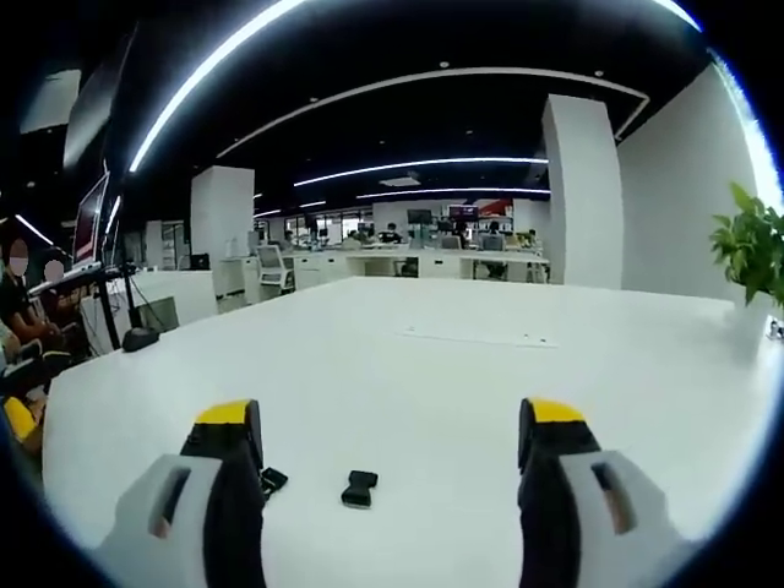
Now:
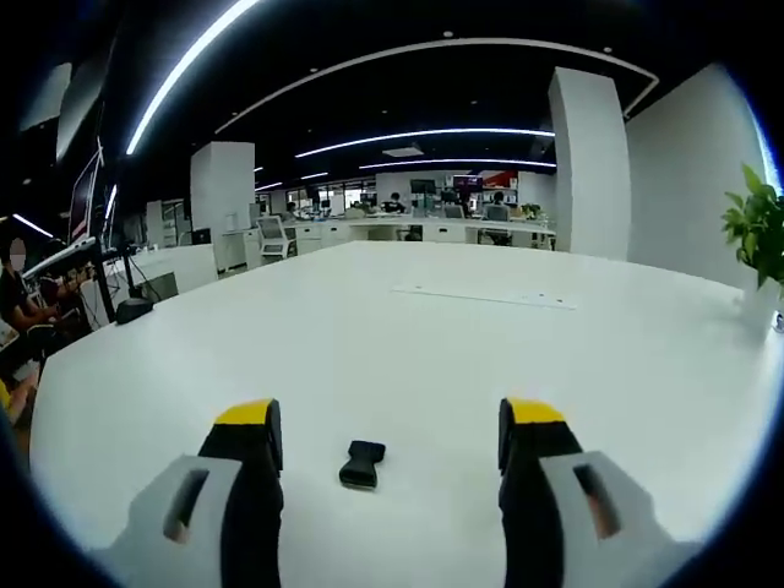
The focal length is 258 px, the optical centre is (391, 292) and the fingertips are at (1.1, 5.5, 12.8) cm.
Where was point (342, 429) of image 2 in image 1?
[340, 459]
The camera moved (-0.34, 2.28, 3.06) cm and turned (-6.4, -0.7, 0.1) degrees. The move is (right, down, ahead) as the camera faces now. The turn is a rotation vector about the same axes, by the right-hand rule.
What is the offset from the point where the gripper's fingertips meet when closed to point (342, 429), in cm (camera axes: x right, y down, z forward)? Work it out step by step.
In image 1: (340, 459)
Lens distortion: too large to triangulate
Depth by eye ≈ 14.7 cm
Right of the camera ≈ -3.1 cm
Down from the camera ≈ 8.8 cm
Offset = (right, down, depth) - fingertips = (-3.1, 8.8, 14.7) - (1.1, 5.5, 12.8) = (-4.2, 3.3, 1.9) cm
Between the fingers? no
